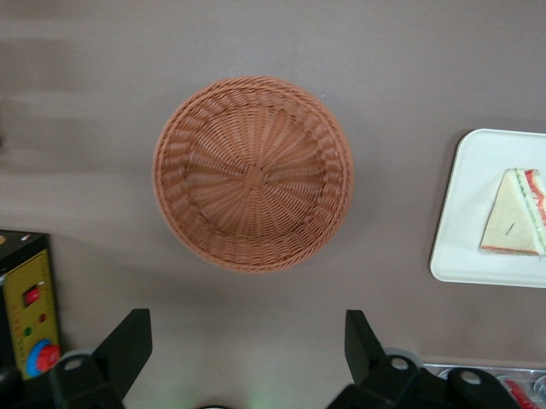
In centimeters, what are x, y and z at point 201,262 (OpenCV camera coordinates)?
(-13.0, 9.4, 58.4)

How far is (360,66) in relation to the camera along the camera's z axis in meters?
0.488

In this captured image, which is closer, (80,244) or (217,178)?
(217,178)

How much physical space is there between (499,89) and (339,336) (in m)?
0.495

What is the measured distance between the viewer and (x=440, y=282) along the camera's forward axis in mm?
595

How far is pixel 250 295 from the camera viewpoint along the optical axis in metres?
0.603

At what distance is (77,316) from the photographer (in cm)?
61.7

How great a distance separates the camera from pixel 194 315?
61.7cm

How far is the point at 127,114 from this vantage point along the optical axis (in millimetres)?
509

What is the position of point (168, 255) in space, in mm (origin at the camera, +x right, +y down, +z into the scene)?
(-187, 81, 580)

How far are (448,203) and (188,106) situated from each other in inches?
17.19

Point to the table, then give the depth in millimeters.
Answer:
(409, 68), 489 millimeters

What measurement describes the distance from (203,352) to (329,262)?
1.001 ft

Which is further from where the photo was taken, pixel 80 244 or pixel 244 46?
pixel 80 244

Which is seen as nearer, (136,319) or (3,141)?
(136,319)

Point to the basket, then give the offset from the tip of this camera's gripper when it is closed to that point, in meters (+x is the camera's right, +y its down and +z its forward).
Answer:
(252, 172), offset (-0.023, -0.110, 0.363)

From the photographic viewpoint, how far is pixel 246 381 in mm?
661

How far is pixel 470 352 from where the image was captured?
640mm

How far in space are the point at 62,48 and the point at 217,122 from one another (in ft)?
0.814
